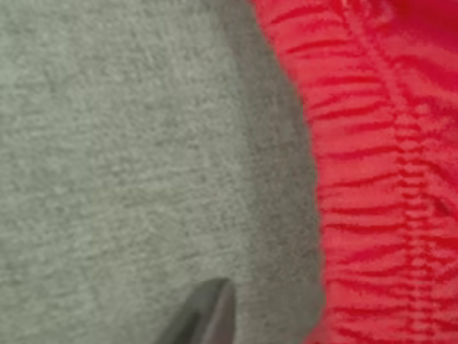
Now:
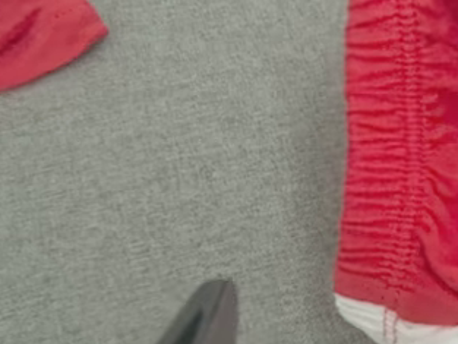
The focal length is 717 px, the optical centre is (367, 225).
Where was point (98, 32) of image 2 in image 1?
out of view
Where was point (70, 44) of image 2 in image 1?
out of view
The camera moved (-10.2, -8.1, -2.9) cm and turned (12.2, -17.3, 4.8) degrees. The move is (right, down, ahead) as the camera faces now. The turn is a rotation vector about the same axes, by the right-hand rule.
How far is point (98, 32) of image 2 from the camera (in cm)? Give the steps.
Same point in image 1: out of view, so can't triangulate
Estimated depth ≈ 21.3 cm
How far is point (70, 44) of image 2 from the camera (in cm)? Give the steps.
Same point in image 1: out of view, so can't triangulate
Estimated depth ≈ 21.0 cm
